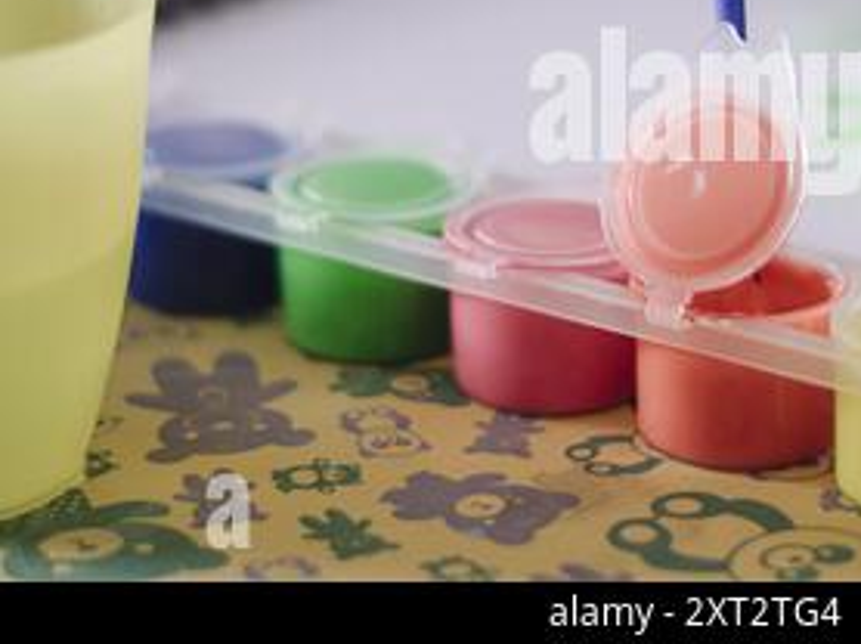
1. In this image, is the red paint pot located at [528, 335] narrower than 0.06 m? (Y/N)
Y
2. In this image, is the paint pot lid located at [701, 199] narrower than 0.02 m? (Y/N)
N
3. In this image, is the orange paint pot located at [735, 391] narrower than 0.07 m? (Y/N)
Y
4. How far back from the lens is the orange paint pot located at [735, 391]? Report lengths in m. Reply in plain English.
The camera is separated from the orange paint pot located at [735, 391] by 0.46 m.
